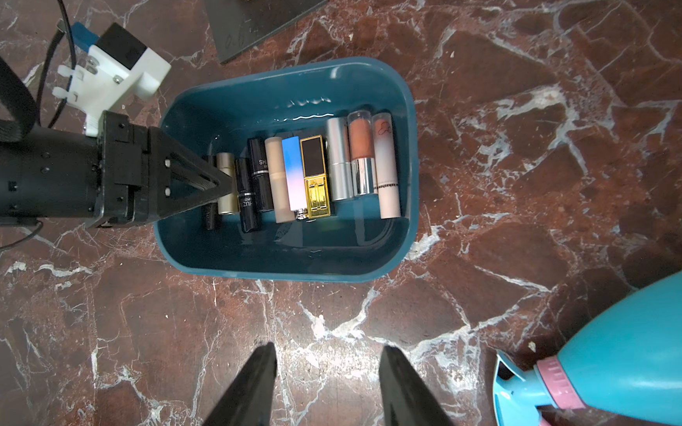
Is the teal spray bottle at pixel (628,356) further away from the camera than the dark base plate at pixel (267,16)?
[A] Yes [B] No
Answer: B
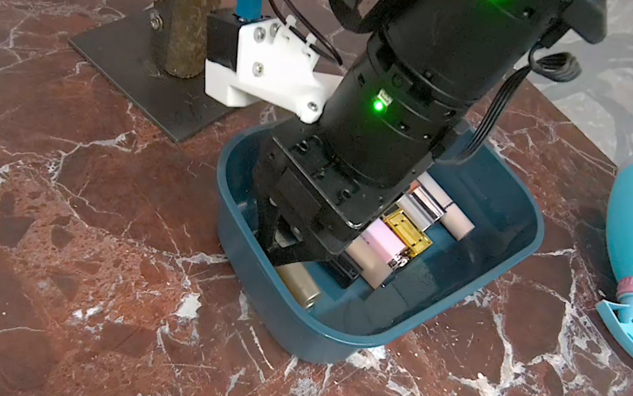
Is the spot at pixel (272,395) further away from the camera than the spot at pixel (400,294)?
[A] Yes [B] No
Answer: B
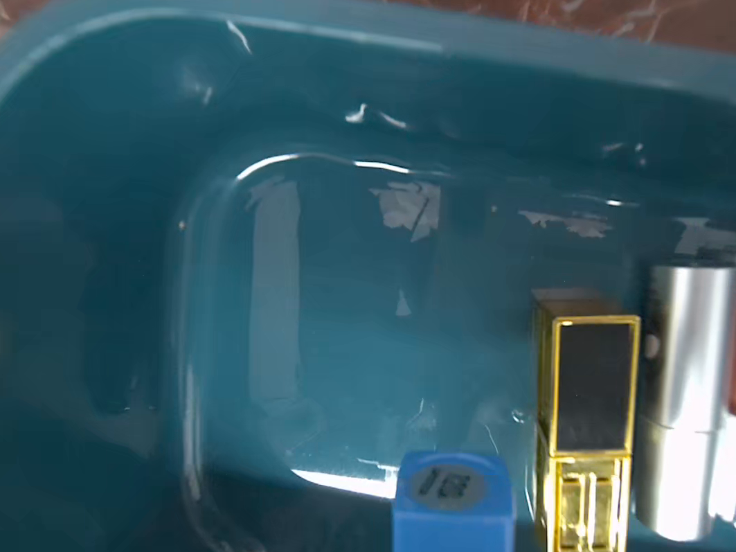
Is the spot at pixel (324,321) further away from the camera than the gold-and-black square lipstick at pixel (588,428)?
[A] Yes [B] No
Answer: A
